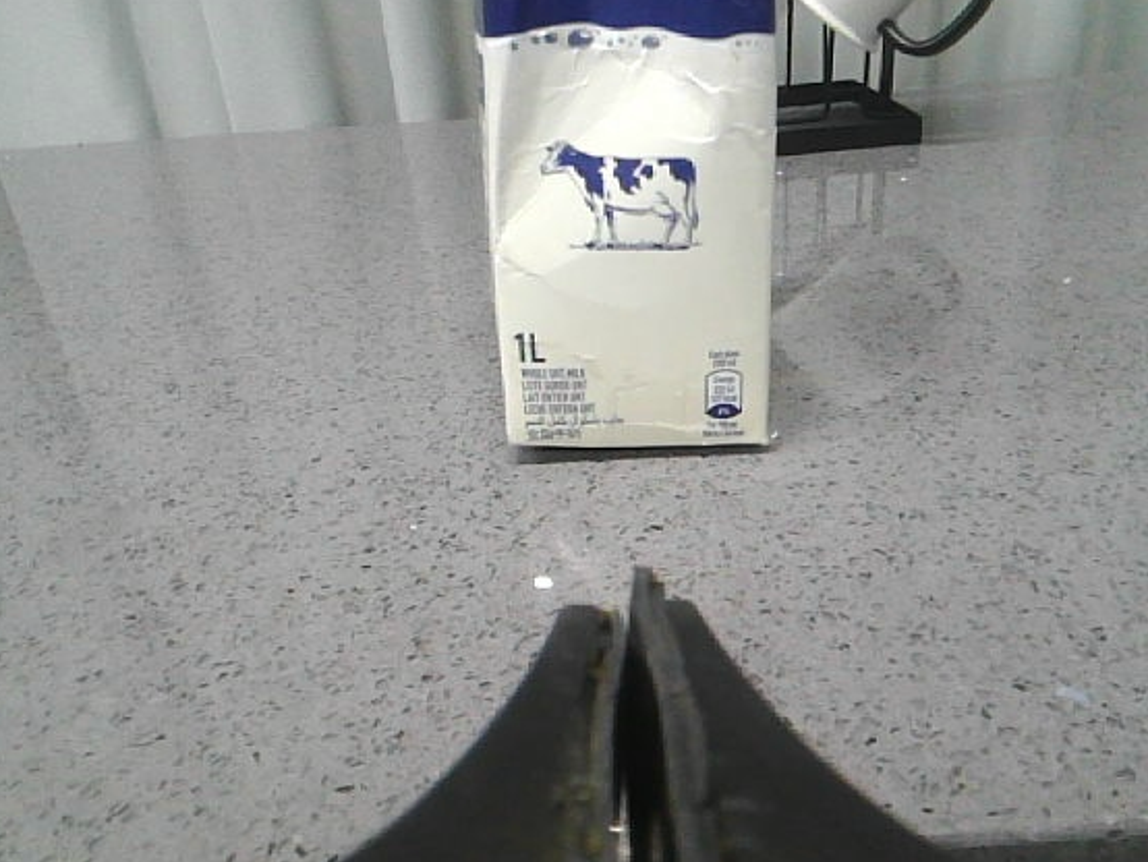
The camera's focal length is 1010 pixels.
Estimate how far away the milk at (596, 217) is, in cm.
25.6
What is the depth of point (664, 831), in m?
0.082
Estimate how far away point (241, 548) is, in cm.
26.4
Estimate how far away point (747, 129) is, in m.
0.245
